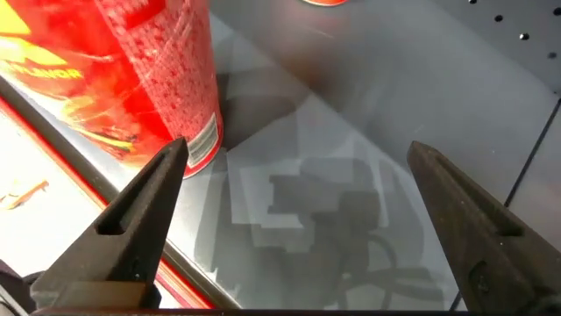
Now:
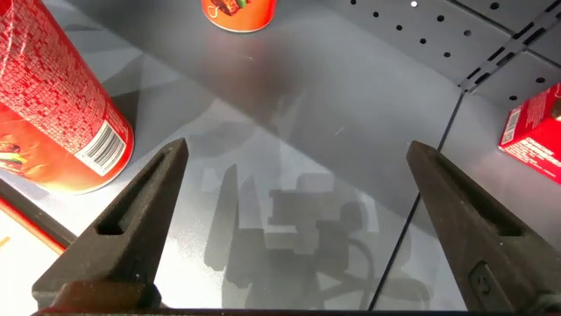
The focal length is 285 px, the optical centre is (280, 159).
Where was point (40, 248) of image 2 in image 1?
hidden
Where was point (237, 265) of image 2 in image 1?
[322, 276]
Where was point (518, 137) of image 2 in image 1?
out of view
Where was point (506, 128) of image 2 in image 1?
out of view
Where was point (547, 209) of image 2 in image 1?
out of view
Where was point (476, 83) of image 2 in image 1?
out of view
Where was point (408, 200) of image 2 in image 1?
hidden
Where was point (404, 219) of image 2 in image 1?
hidden
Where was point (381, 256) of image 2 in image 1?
hidden
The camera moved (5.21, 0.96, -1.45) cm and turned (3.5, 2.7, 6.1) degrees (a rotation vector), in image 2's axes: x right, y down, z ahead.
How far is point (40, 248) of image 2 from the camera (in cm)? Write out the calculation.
Match in image 1: hidden, so can't triangulate
Depth by eye ≈ 17.0 cm
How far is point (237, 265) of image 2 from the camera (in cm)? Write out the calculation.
Match in image 1: (322, 276)
Lens distortion: small
With the camera's turn undone = (322, 276) rotated by (-3.5, -2.7, -6.1) degrees = (323, 291)
Shift in x = 323 − 237 = 86 px
Pixels from centre = 323 − 280 = 43 px
Depth = (focal length × move right − pixels from centre × move ahead) ÷ shift = (285 × 5.21 − 43 × (-1.45)) ÷ 86 = (1484.85 − (-62.35)) ÷ 86 = 1547.2 ÷ 86 = 18.0 cm
